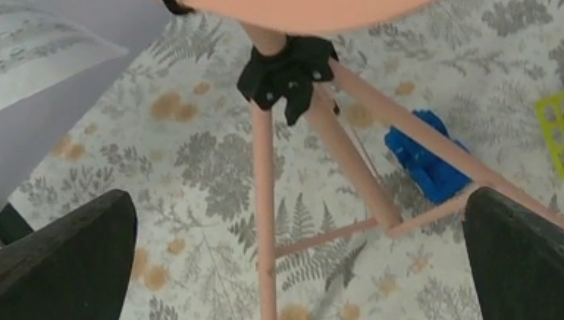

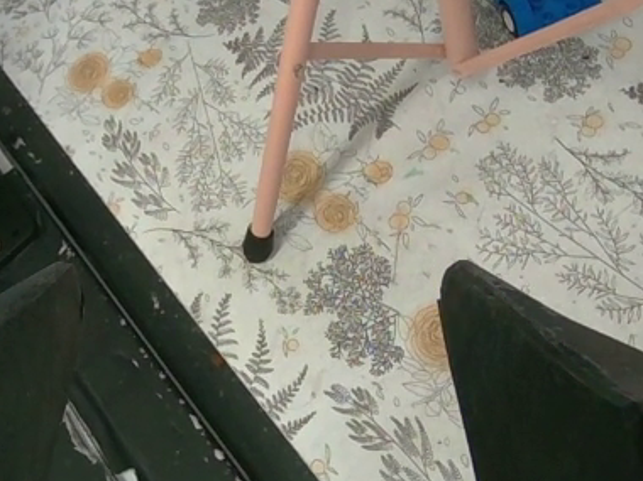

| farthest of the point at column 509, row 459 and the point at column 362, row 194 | the point at column 362, row 194 |
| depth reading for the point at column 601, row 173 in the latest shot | 45.0 cm |
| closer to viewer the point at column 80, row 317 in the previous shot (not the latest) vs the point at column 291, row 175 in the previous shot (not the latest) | the point at column 80, row 317 in the previous shot (not the latest) |
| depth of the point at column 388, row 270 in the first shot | 59.0 cm |
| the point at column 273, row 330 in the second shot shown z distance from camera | 46.4 cm |
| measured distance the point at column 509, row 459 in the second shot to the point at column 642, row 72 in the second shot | 41.9 cm |
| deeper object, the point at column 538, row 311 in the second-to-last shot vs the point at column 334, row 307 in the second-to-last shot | the point at column 334, row 307 in the second-to-last shot |
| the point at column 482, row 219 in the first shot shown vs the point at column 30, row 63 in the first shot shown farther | the point at column 30, row 63 in the first shot shown |
